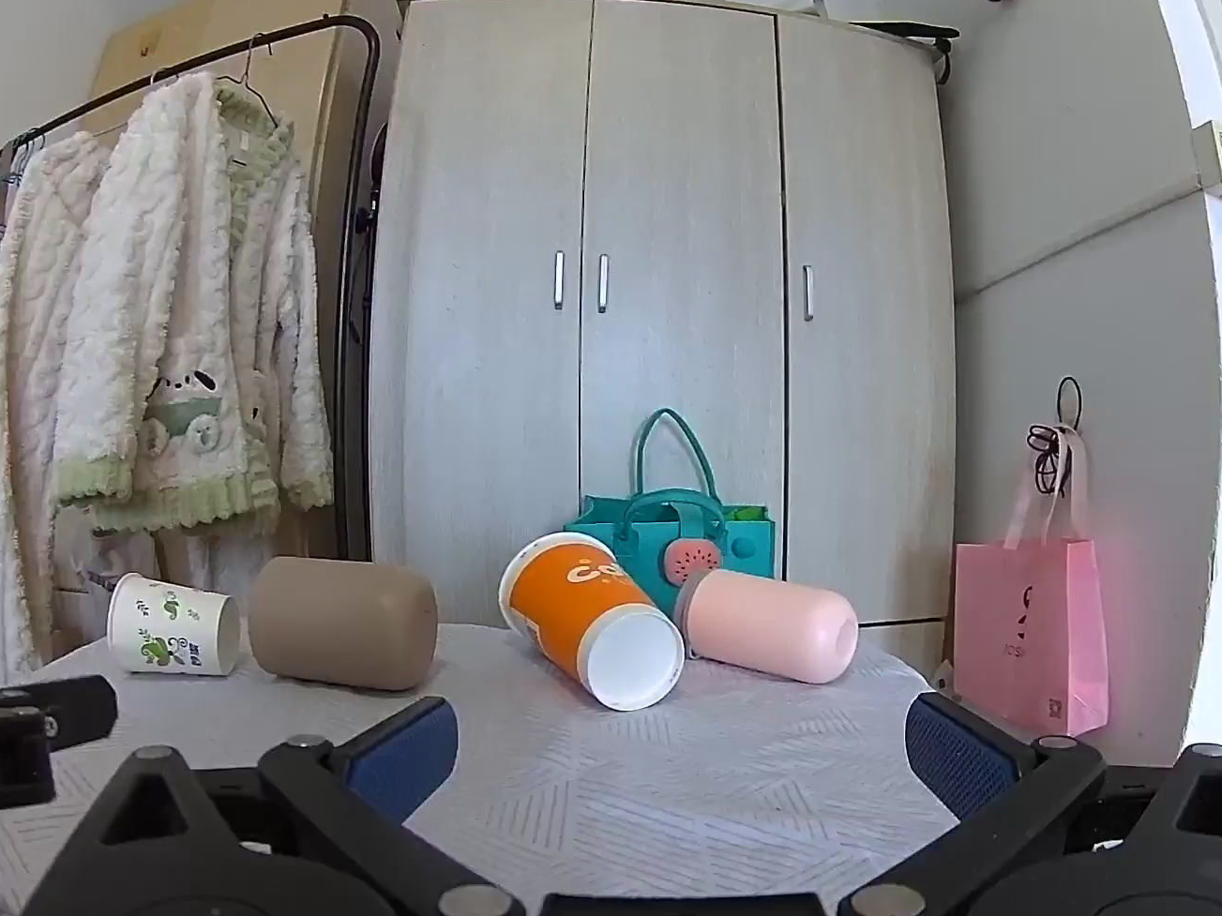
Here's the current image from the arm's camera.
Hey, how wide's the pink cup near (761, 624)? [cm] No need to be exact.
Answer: 6 cm
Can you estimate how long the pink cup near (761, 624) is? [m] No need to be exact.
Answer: 0.12 m
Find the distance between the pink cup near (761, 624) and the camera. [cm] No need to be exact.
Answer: 43 cm
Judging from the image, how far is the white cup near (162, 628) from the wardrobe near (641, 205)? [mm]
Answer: 998 mm
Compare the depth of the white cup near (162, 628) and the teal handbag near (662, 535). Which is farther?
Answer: the teal handbag
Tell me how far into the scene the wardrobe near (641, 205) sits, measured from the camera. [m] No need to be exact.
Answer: 1.08 m
